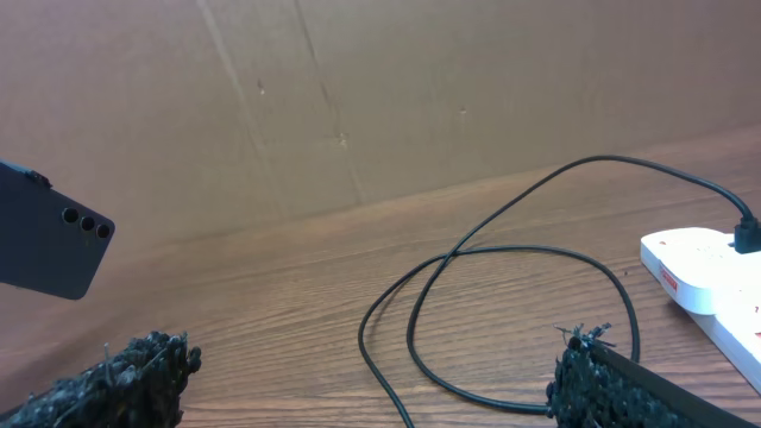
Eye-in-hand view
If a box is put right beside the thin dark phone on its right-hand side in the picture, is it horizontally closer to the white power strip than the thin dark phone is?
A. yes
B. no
A
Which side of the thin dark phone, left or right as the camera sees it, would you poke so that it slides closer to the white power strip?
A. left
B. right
A
